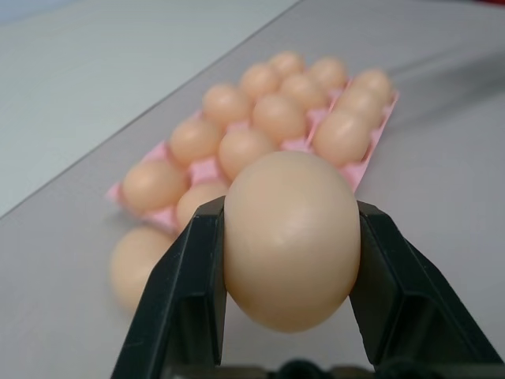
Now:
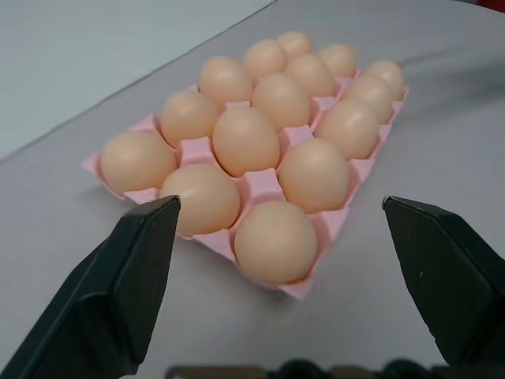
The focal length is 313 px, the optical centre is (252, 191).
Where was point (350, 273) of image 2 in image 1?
hidden
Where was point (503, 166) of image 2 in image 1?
[495, 157]
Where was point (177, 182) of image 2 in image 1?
[190, 199]
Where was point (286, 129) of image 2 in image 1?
[284, 144]
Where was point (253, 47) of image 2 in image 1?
[249, 71]
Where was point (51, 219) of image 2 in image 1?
[82, 244]
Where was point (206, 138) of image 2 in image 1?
[212, 159]
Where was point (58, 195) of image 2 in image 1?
[86, 221]
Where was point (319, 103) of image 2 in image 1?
[314, 116]
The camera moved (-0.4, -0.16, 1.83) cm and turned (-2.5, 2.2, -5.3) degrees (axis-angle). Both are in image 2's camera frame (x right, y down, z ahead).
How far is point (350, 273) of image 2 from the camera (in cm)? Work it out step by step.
Same point in image 1: hidden, so can't triangulate
Estimated depth ≈ 16.9 cm
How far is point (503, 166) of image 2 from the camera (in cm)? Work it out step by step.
Same point in image 1: (495, 157)
Lens distortion: too large to triangulate
Estimated depth ≈ 24.3 cm
